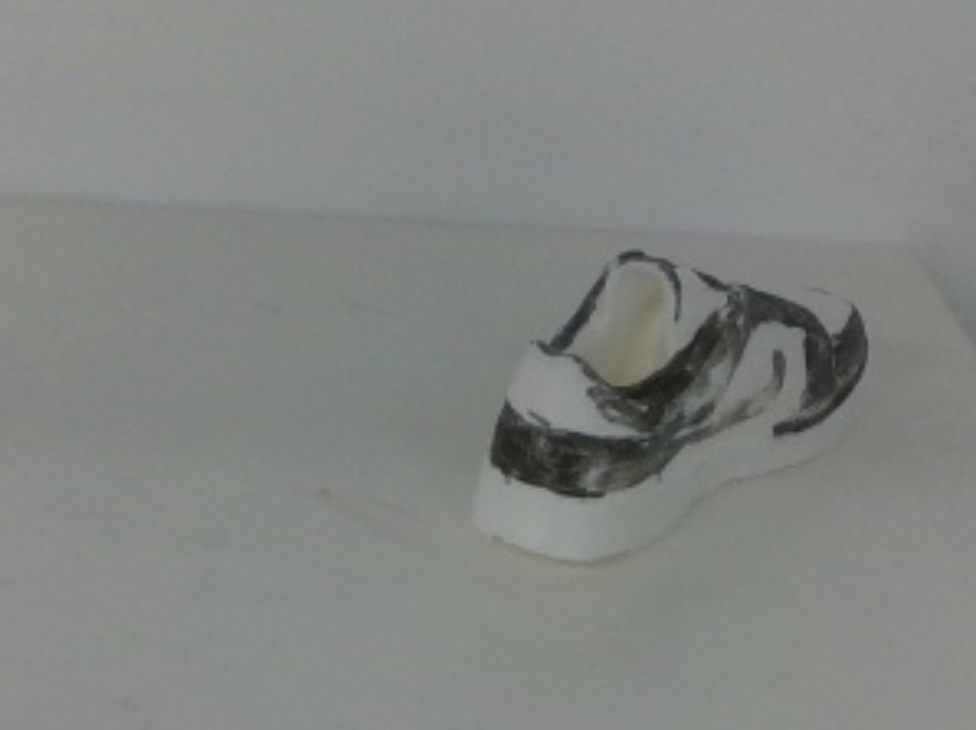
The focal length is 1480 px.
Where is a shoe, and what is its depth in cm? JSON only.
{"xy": [682, 394], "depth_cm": 42.5}
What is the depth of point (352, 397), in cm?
50.3
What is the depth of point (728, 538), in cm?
44.6
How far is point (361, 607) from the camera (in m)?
0.404
